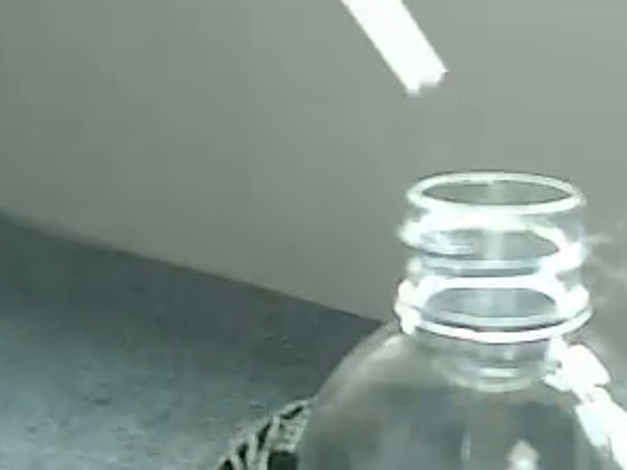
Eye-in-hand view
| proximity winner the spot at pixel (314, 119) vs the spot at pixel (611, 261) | spot at pixel (611, 261) |
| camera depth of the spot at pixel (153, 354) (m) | 0.53 |
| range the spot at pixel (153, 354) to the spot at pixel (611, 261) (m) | 0.25 |
